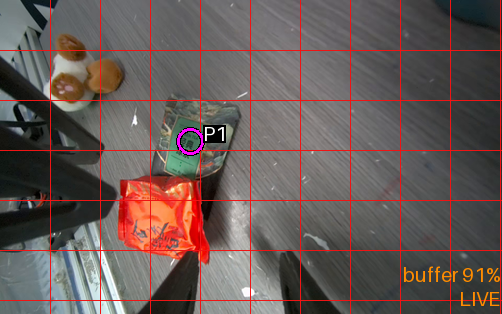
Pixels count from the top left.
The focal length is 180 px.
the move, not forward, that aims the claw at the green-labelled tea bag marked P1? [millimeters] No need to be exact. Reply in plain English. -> The offset is 45mm left and 35mm up.
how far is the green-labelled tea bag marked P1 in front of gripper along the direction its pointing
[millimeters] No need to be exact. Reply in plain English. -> Roughly 70mm ahead of the tips.
